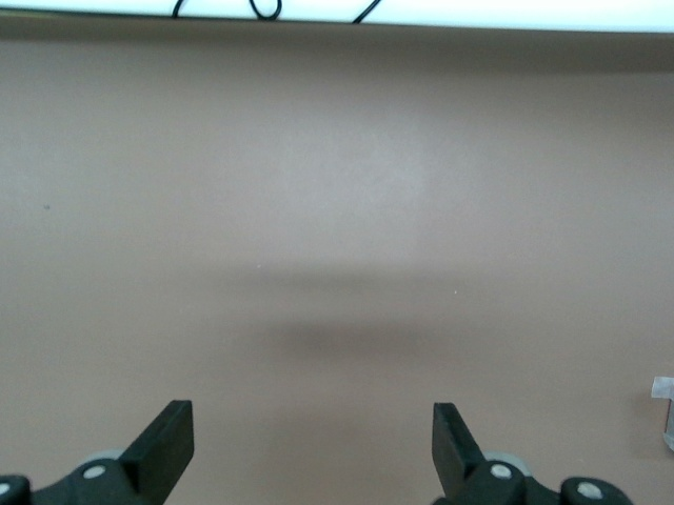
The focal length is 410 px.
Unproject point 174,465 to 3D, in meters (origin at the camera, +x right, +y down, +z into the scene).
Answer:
(-0.055, 0.069, 0.135)

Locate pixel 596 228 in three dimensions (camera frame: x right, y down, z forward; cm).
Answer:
(35.1, -3.9, 55.4)

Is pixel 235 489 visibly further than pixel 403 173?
Yes

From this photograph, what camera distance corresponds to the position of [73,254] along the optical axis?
58.2 cm

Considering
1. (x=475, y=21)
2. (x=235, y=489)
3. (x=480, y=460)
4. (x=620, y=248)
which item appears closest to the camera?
(x=480, y=460)

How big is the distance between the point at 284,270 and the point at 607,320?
1.495ft

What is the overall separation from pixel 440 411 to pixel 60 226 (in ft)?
2.05

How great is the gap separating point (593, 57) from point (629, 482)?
597 mm

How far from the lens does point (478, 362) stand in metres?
0.58

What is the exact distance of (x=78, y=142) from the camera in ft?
1.86

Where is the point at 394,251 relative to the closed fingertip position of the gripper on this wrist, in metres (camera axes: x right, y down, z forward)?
(0.085, -0.069, 0.402)

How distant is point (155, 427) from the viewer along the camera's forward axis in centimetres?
12.9

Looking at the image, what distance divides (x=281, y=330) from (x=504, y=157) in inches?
15.37

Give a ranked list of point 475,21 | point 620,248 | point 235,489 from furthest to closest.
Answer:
point 235,489, point 620,248, point 475,21

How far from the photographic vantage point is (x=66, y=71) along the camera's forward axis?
559 millimetres

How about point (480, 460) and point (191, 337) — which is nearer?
point (480, 460)

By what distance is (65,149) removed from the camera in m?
0.57

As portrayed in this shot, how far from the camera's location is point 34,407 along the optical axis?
60.3cm

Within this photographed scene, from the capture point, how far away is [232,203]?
1.863 ft

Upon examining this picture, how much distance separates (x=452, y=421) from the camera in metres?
0.13

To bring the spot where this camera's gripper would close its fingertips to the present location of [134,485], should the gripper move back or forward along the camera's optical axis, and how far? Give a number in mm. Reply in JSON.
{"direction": "back", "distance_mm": 53}

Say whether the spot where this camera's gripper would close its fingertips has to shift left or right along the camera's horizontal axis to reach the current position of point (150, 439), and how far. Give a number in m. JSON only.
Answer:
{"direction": "left", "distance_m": 0.047}

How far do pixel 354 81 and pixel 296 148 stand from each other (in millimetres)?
119

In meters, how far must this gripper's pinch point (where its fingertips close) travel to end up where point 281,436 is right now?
0.48

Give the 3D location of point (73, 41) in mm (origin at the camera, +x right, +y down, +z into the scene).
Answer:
(-367, -296, 556)

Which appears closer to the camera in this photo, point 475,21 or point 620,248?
point 475,21

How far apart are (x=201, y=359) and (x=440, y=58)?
534 mm
